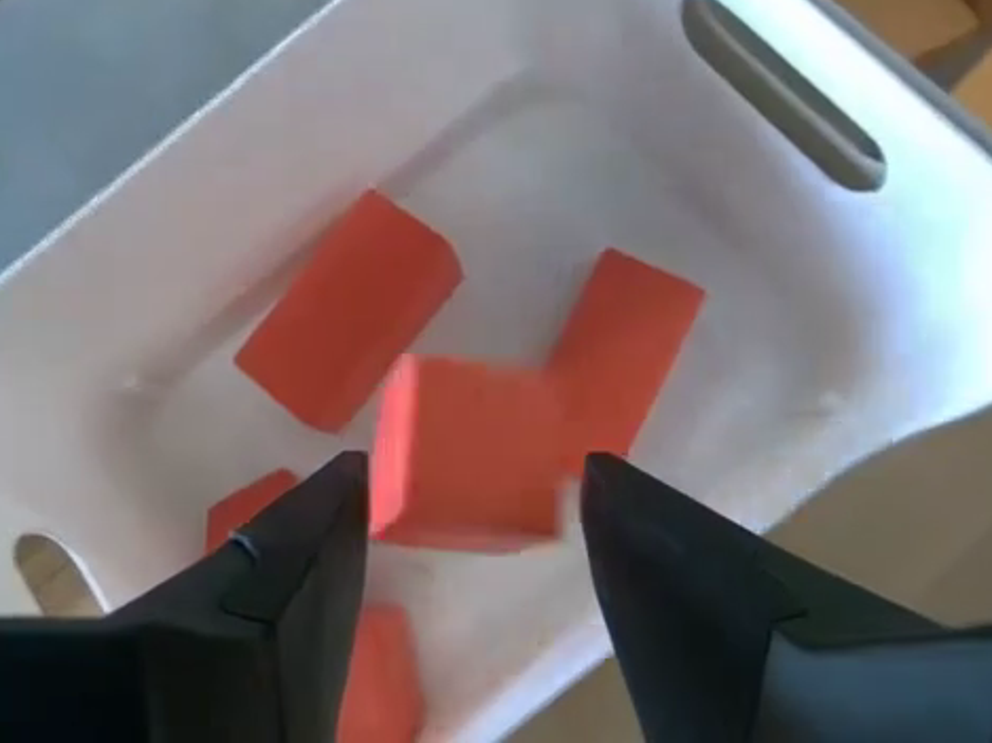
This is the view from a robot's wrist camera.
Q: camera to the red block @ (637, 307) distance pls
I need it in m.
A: I'd say 0.182 metres.
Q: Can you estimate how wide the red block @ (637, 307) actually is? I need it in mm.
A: Approximately 30 millimetres.
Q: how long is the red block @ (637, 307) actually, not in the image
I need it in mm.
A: It's 52 millimetres long.
